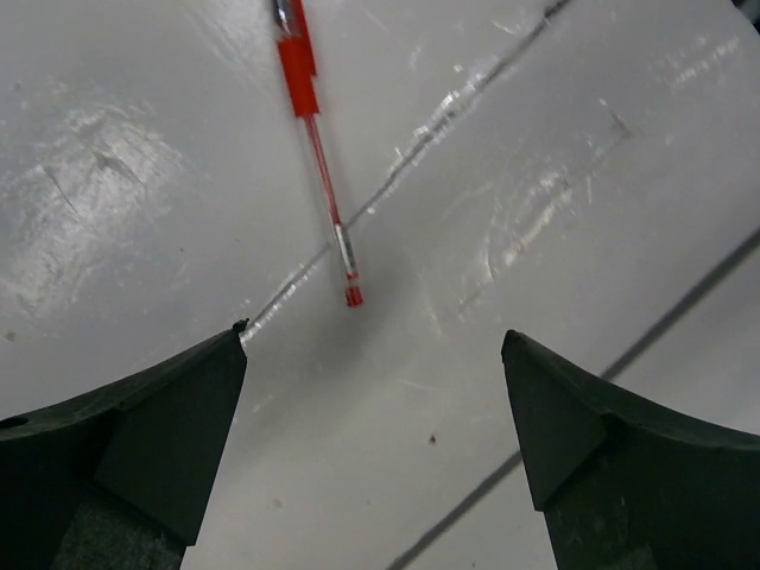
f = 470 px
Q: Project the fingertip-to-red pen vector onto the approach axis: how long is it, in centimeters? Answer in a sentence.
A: Measured along the approach axis, the fingertips are short of the red pen by 10.6 centimeters.
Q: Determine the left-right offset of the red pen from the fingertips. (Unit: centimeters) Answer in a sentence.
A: Measured sideways from the fingers, the position of the red pen is 3.3 centimeters left.
